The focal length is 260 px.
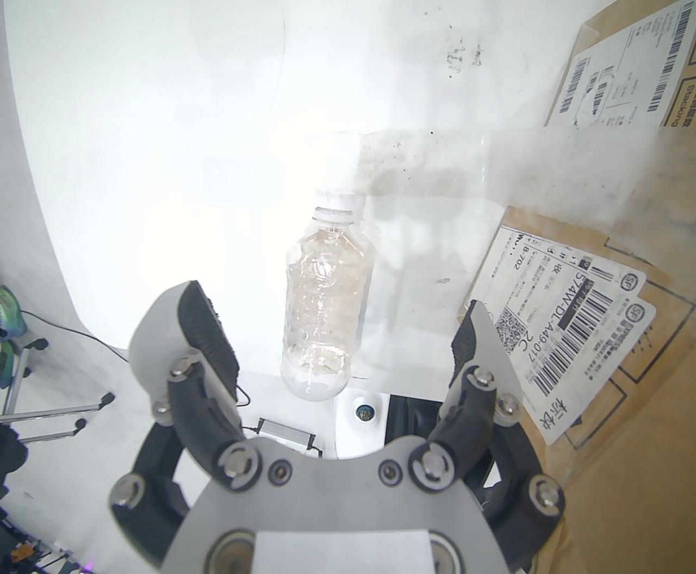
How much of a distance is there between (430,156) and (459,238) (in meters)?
0.07

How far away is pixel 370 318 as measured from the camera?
0.26m

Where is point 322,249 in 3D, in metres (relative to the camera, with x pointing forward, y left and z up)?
(0.187, 0.011, 0.028)

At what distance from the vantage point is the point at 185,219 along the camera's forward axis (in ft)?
0.80

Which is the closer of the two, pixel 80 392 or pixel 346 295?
pixel 346 295

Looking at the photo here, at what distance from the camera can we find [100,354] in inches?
48.18

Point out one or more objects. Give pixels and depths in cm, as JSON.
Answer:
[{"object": "table", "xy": [162, 136], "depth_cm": 21.4}, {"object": "bottle", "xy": [326, 305], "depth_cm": 20.0}]

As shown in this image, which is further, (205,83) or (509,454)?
(205,83)

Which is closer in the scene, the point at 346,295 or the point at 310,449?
the point at 346,295

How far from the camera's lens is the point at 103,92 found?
0.665 feet

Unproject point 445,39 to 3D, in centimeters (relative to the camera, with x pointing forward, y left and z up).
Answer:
(16.5, -7.2, 16.9)

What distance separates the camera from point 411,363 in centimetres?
28.0

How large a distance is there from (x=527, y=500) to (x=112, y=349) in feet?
5.33

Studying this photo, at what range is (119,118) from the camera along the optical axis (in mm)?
211

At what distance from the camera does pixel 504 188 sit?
7.73 inches

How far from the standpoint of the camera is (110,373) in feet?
4.17

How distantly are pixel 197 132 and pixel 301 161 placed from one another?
0.299ft

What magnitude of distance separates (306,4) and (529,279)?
23.8 centimetres
